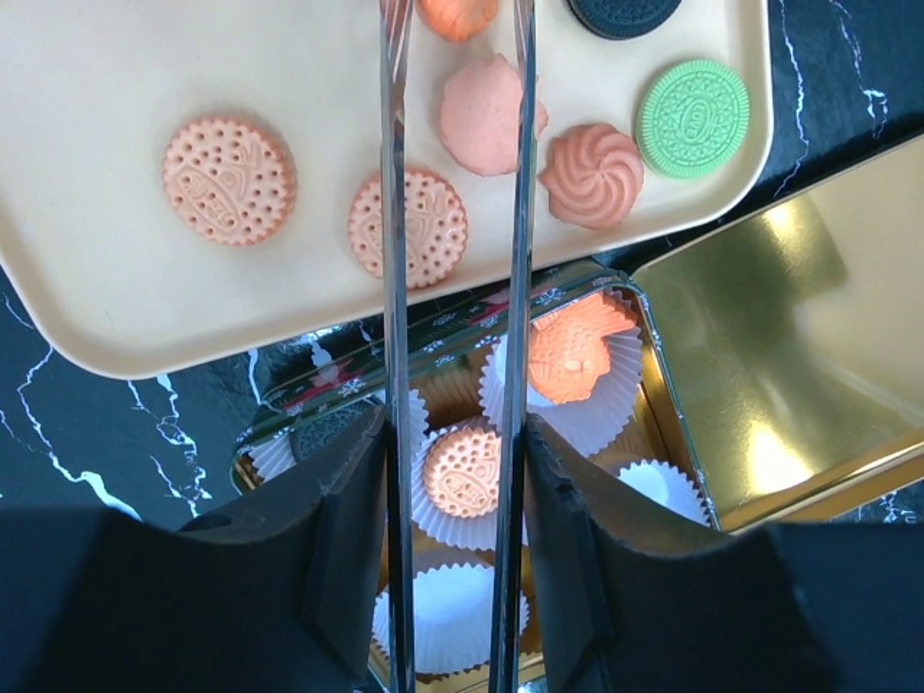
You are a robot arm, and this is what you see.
direction to move the orange cookie at (228, 173) to reach the black cookie at (617, 22), left or right: right
direction to move the orange cookie at (228, 173) to reach the swirl at (592, 176), left or right: right
Considering only the image's vertical axis, the way the orange cookie at (228, 173) lies from the black cookie at (617, 22) is down.
Vertical direction of the black cookie at (617, 22) from the swirl at (592, 176) in the frame: up
